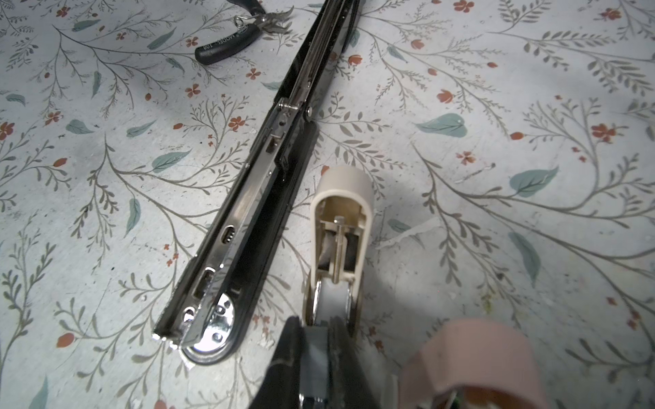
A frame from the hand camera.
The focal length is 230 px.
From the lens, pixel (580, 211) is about 13.2 centimeters away.
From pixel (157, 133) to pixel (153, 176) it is 3.8 centimeters.
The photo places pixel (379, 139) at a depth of 16.3 centimeters.
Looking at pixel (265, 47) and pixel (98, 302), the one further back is pixel (265, 47).
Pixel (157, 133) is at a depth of 18.9 centimeters.
